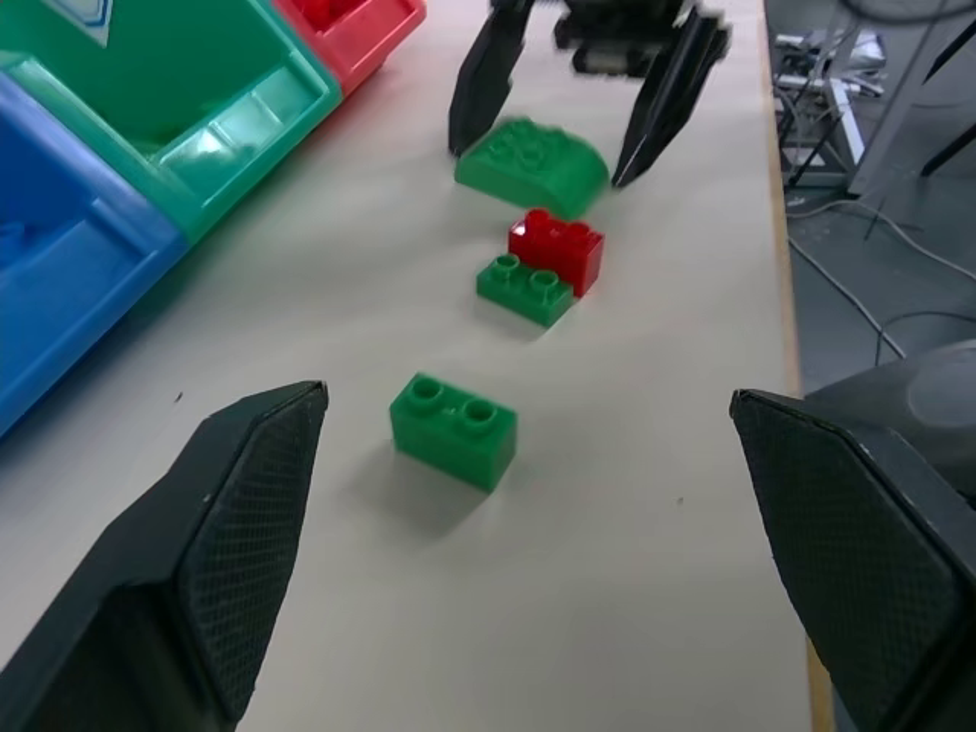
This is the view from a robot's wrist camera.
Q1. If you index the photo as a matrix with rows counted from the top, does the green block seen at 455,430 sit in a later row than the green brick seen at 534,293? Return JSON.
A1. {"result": "yes"}

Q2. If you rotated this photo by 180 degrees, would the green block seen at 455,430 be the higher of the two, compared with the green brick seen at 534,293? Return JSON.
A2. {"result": "yes"}

